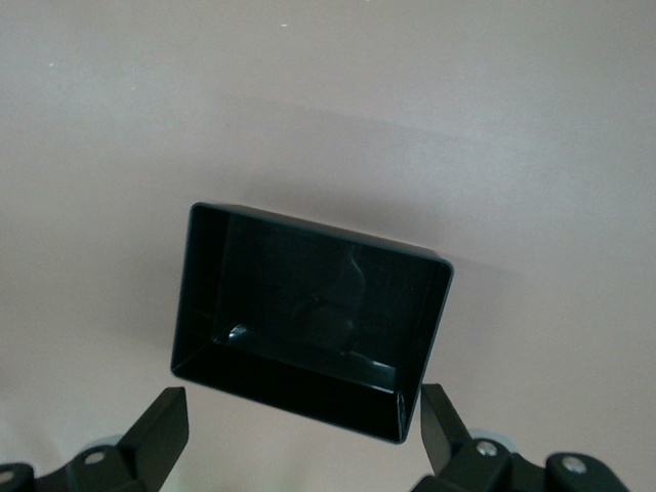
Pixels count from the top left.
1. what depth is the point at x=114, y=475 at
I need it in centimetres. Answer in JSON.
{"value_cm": 9.5}
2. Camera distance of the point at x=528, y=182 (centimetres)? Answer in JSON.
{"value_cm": 50.1}
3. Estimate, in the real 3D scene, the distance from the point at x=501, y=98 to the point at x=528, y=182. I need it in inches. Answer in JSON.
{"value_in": 4.3}
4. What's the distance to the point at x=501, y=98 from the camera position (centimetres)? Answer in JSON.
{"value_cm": 48.9}
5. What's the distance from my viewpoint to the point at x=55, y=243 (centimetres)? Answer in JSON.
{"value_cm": 64.5}
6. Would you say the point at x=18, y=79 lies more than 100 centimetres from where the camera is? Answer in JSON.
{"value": false}
